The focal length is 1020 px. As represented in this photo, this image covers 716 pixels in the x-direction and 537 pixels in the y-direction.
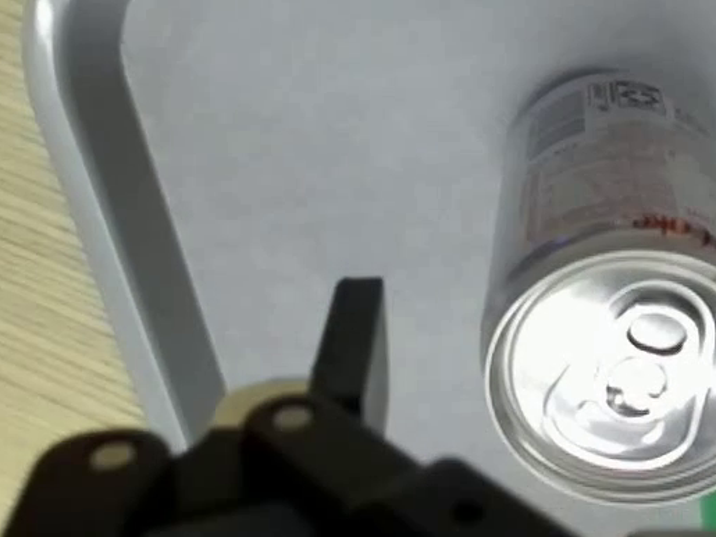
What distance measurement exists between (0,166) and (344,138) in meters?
0.102

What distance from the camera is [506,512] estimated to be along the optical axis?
0.094 m

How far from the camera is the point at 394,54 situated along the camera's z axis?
10.45 inches

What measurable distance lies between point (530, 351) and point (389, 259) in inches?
4.92

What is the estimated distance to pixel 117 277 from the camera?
284 mm

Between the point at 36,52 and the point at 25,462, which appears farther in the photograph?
the point at 25,462

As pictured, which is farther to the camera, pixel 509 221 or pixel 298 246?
pixel 298 246

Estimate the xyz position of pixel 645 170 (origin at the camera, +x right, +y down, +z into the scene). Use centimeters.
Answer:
(5.5, -1.9, 19.0)

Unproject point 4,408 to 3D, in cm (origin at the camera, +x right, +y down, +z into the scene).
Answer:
(-11.1, 4.4, 34.2)

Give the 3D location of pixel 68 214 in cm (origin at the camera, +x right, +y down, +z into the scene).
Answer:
(-8.3, -1.6, 30.7)

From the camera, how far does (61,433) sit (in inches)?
13.44

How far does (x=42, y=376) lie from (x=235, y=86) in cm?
12.0

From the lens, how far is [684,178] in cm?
19.0

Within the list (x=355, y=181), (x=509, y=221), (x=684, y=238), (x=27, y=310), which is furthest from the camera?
(x=27, y=310)

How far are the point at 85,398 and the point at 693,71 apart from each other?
0.690 feet

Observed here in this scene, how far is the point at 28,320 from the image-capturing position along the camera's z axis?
32.6cm

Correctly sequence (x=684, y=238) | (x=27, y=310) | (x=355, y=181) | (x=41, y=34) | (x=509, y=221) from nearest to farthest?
(x=684, y=238), (x=509, y=221), (x=41, y=34), (x=355, y=181), (x=27, y=310)

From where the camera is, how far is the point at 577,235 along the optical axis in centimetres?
17.0

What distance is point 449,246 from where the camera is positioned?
0.287m

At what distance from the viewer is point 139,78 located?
0.276 m

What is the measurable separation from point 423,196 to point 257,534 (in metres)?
0.173
